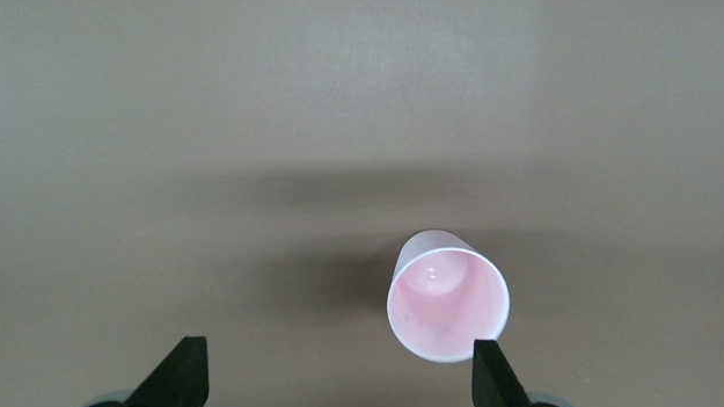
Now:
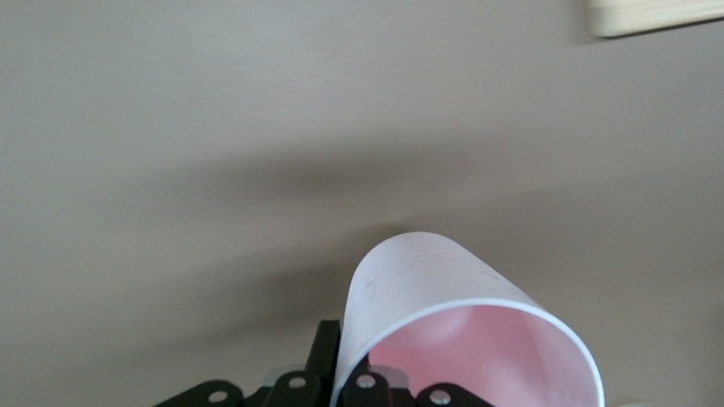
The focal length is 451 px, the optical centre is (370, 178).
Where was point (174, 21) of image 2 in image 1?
[572, 86]
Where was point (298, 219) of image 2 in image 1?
[614, 228]
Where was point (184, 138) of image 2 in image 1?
[557, 161]
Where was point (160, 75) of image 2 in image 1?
[553, 119]
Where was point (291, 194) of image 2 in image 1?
[614, 210]
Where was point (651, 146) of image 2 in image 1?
out of view
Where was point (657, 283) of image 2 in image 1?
out of view
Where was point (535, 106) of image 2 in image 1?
out of view
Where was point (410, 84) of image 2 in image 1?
[713, 150]
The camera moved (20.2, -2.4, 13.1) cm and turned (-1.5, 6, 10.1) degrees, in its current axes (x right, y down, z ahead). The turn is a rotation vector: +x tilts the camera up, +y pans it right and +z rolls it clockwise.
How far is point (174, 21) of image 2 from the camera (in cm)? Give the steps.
In image 1: (572, 86)
Lens distortion: small
Corrected for the turn = (572, 86) rotated by (1.5, -6, -10.1) degrees = (500, 48)
Parallax in x = 500 - 174 = 326 px
Pixels from centre = 500 - 370 = 130 px
Depth = (focal length × move right - pixels from centre × move ahead) / parallax = (451 × 20.2 - 130 × 13.1) / 326 = (9110.2 - 1703) / 326 = 7407.2 / 326 = 22.7 cm
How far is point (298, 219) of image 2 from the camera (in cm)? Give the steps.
In image 1: (614, 228)
Lens distortion: small
Corrected for the turn = (614, 228) rotated by (1.5, -6, -10.1) degrees = (560, 177)
Parallax in x = 560 - 298 = 262 px
Pixels from centre = 560 - 370 = 190 px
Depth = (focal length × move right - pixels from centre × move ahead) / parallax = (451 × 20.2 - 190 × 13.1) / 262 = (9110.2 - 2489) / 262 = 6621.2 / 262 = 25.3 cm
